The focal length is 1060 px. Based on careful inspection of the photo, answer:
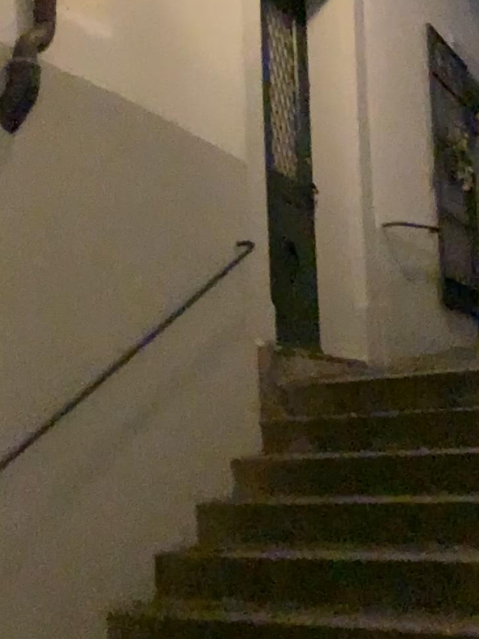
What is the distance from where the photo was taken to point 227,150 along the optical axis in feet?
16.0

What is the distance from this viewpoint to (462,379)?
190 inches

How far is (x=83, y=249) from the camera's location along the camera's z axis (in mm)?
3820

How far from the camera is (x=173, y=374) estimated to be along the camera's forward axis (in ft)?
14.0

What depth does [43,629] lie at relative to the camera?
345cm

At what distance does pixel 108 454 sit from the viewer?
3.83m

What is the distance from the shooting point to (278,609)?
11.7 feet

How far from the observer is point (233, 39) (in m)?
4.98

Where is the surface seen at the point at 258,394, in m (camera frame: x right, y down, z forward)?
(0.09, 0.35, 4.95)

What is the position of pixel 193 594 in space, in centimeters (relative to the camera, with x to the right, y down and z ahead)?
(-17, 100, 387)

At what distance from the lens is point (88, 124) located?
391cm
